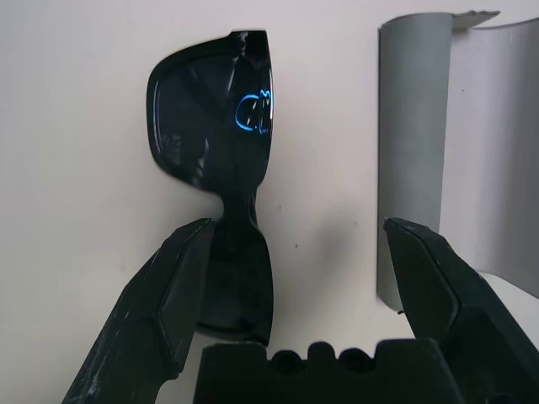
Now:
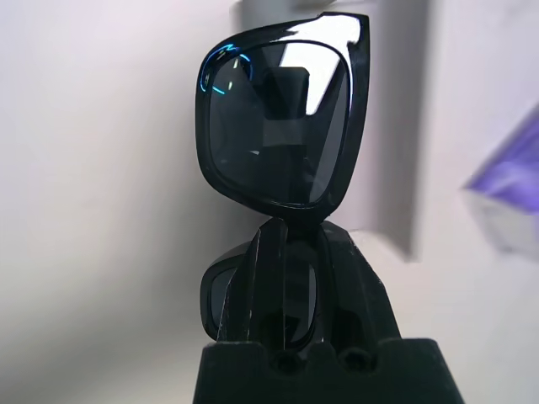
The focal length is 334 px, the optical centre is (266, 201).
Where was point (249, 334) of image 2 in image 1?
on the gripper
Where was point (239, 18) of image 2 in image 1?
[381, 41]
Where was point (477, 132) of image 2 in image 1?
out of view
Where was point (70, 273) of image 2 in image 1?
hidden
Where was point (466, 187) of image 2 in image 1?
out of view
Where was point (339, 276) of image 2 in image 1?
on the gripper
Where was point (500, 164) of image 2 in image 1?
out of view
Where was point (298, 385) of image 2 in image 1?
on the gripper
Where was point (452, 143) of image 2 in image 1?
out of view
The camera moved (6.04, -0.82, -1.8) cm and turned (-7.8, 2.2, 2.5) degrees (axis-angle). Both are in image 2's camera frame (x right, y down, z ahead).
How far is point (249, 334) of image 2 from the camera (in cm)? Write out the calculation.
Same point in image 1: it moves with the camera, so can't triangulate
Depth: about 7.6 cm
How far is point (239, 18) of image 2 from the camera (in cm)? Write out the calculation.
Same point in image 1: (381, 41)
Lens distortion: small
Corrected for the turn = (381, 41) rotated by (7.8, -2.2, -2.5) degrees = (367, -22)
Disparity in x = 367 - 239 = 128 px
Pixels from centre = 367 - 266 = 101 px
Depth = (focal length * move right - pixels from centre * move ahead) / disparity = (334 * 6.04 - 101 * (-1.8)) / 128 = (2017.36 - (-181.8)) / 128 = 2199.16 / 128 = 17.2 cm
